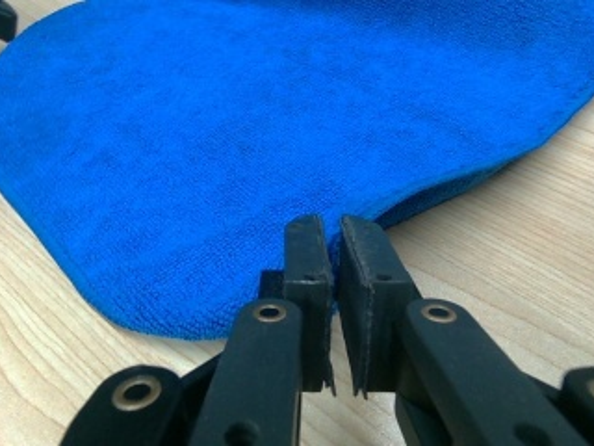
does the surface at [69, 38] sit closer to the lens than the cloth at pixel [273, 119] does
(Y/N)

N

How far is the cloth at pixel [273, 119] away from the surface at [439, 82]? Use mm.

My estimate is 78 mm.

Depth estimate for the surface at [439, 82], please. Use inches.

It's roughly 7.3 in from the lens.

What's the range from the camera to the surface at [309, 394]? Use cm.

It's roughly 12.3 cm from the lens.

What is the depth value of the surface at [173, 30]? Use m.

0.239 m from the camera.

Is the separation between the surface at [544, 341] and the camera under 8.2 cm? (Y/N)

N

